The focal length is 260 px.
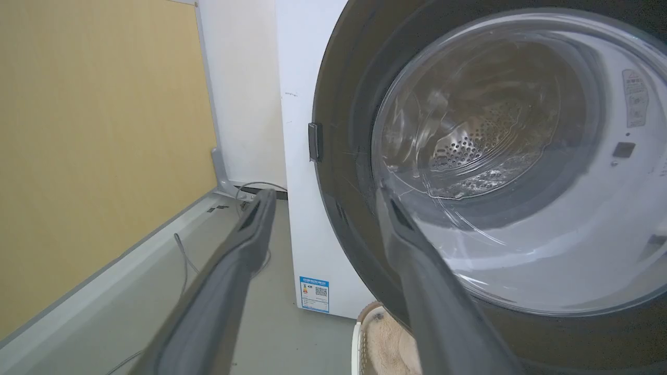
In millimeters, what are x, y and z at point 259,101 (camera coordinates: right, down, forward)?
(-274, -305, 972)

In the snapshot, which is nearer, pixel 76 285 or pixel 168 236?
pixel 76 285

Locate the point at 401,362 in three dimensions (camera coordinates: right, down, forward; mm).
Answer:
(125, 320, 441)

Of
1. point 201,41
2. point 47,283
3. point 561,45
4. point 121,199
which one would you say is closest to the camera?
point 561,45

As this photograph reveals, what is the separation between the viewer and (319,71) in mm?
346

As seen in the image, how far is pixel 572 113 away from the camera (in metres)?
0.339

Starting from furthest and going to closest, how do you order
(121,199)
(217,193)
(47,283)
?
(217,193) > (121,199) > (47,283)

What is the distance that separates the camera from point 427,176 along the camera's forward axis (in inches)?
17.66

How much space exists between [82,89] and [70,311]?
1.883 ft

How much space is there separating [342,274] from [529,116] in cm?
43.6

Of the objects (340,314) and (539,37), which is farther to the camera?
(340,314)

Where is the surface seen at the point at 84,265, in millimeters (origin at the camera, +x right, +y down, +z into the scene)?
(-654, 225, 651)

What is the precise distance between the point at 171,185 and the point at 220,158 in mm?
246

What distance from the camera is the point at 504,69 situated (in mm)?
343

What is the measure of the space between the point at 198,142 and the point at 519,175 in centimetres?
100.2

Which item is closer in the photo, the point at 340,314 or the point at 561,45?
the point at 561,45

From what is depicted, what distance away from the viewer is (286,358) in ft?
1.837

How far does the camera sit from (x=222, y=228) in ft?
3.246

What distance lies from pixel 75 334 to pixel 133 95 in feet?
2.116

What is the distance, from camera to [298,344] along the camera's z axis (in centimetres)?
58.6

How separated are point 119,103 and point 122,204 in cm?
28.8

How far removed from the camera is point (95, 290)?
27.30 inches

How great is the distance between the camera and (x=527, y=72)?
33.6 cm
